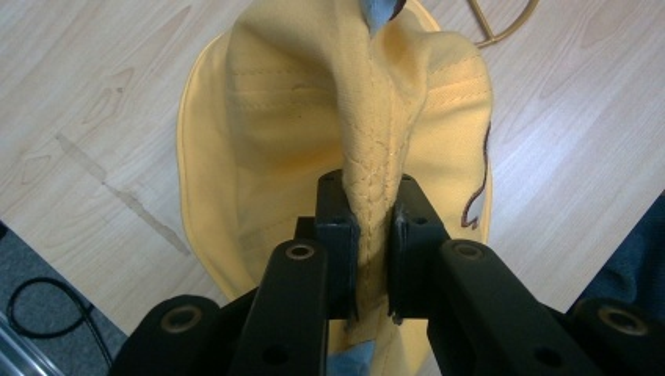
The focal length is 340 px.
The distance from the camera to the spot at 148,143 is 0.283 m.
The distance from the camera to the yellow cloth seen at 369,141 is 0.085 m.
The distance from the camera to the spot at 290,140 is 0.146 m.
